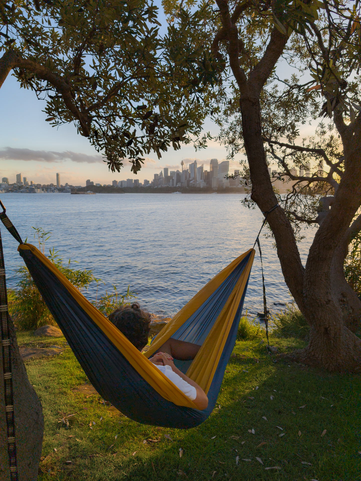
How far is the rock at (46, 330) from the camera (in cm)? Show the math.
Edge pixels: (33, 332), (62, 333)
Physical span ≈ 39.1 cm
Span in the image = √((62 - 33)² + (333 - 332)²) = 29 px
Focal length ≈ 300 px
Depth = focal length × physical span / span in the image = 300 × 39.1 / 29 = 404.5 cm
